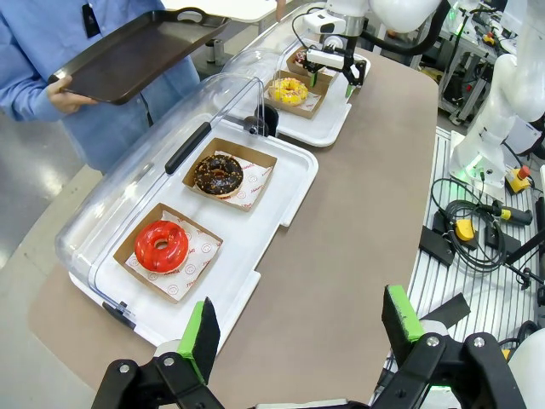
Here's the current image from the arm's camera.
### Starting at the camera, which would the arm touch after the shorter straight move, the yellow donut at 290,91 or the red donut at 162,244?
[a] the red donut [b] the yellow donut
[a] the red donut

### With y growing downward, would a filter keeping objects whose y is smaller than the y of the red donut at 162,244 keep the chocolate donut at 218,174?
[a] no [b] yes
[b] yes

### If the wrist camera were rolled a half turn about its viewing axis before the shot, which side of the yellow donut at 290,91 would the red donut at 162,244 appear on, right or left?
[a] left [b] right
[b] right

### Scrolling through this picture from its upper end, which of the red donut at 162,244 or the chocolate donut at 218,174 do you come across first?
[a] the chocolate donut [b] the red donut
[a] the chocolate donut

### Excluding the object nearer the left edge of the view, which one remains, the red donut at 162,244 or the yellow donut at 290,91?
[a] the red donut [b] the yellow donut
[b] the yellow donut

